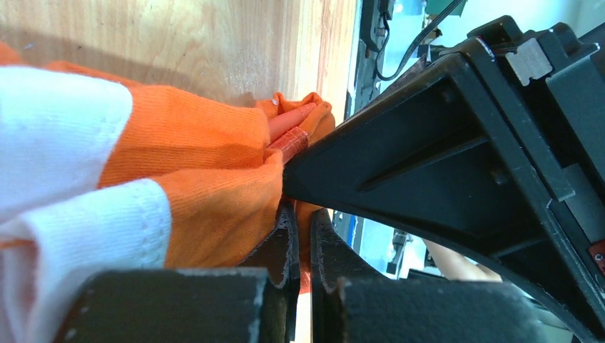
Point x=154, y=209 or point x=98, y=324: which one is nearer the camera? Reply in plain English.

Of point x=154, y=209 and point x=98, y=324, nearest the camera position is point x=98, y=324.

For point x=571, y=220 and point x=423, y=270, which is farther from the camera? Reply in plain English.

In terms of distance to the camera, between point x=571, y=220 and point x=423, y=270 the larger belongs to point x=423, y=270.

